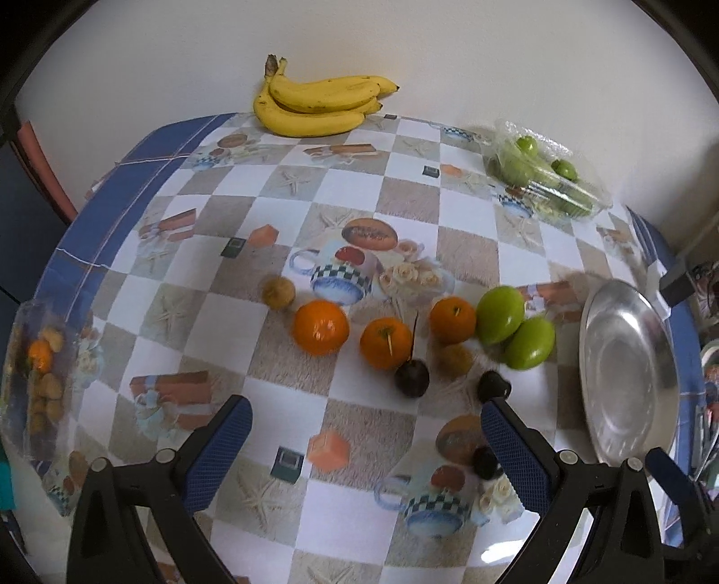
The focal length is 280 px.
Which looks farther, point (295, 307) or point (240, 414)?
point (295, 307)

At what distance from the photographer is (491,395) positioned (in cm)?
18.5

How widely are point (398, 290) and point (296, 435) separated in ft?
0.470

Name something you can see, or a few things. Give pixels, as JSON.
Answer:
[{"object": "empty steel plate", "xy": [629, 373]}]

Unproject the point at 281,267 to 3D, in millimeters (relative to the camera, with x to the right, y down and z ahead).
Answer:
(-75, -44, 240)

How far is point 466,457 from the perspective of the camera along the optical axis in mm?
179

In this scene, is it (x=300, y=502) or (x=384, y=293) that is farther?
(x=384, y=293)

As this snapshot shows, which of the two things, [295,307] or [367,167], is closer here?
[295,307]

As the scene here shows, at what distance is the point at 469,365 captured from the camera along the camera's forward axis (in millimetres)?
192

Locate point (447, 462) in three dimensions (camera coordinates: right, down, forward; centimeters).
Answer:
(6.2, 10.9, 17.8)

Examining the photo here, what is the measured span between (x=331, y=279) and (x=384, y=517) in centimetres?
19.7

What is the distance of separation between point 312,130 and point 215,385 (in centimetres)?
34.6

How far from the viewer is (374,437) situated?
0.185 metres

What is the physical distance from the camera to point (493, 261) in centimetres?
25.3

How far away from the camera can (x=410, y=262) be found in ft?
0.812

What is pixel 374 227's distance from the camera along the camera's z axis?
0.263 metres

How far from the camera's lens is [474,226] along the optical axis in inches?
10.64

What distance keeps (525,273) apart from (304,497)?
0.940ft
